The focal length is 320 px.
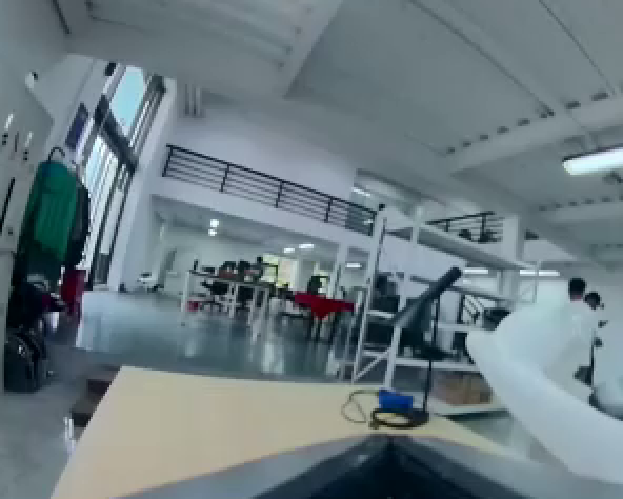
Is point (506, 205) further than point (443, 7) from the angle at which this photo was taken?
Yes

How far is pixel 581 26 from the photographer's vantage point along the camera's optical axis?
3.228 ft

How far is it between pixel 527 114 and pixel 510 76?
1.254 ft

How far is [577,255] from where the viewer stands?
3231 mm

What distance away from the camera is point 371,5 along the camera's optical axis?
4.540 ft

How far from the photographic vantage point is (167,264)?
5.66 meters

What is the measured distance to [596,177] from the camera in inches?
79.34

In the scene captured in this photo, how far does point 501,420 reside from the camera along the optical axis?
7.221 feet

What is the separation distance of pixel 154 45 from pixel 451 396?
3.39m

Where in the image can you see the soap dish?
(571, 388)

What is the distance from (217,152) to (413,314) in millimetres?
5138

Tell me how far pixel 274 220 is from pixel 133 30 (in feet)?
11.61

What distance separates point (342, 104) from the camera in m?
2.32

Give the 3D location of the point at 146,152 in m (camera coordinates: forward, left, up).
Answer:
(4.890, 2.626, 1.537)

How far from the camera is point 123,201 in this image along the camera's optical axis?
479.7 centimetres

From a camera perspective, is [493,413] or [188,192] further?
[188,192]

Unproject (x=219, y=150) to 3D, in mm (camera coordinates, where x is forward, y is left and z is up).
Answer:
(5208, 1514, 1615)

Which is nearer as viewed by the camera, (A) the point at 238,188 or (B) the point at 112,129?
(B) the point at 112,129
